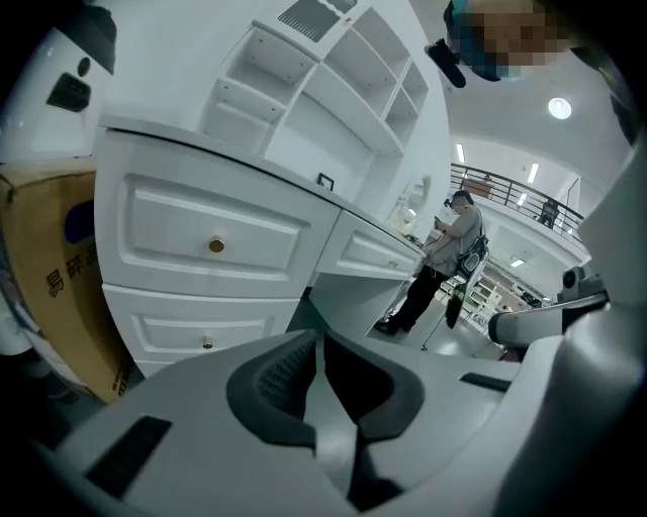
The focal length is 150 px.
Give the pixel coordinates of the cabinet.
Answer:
(161, 217)

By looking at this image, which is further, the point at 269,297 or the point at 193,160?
the point at 269,297

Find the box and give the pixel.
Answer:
(56,283)

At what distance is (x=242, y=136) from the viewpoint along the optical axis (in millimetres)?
549

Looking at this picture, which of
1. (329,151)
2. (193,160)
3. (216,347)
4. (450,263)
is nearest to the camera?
(193,160)

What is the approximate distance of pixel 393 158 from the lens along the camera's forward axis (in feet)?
2.866

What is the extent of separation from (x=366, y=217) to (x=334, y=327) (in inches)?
36.31

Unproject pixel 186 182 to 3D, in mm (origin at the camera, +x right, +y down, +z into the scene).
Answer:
(-165, -90, 139)

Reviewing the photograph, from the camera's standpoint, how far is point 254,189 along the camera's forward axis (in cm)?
18.9

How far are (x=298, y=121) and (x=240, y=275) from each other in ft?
2.755

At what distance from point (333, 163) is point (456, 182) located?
485.6cm

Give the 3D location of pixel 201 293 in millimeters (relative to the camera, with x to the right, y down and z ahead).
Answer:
(-203, 63, 216)

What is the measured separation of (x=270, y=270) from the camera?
272 mm

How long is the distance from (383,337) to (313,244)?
1.287m

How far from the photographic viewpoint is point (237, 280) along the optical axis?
0.793 feet

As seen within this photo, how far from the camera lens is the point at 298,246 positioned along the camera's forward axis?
0.278 metres

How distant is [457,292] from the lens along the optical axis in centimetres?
104.3

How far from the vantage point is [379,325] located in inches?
50.99

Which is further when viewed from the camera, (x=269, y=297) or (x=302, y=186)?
(x=269, y=297)
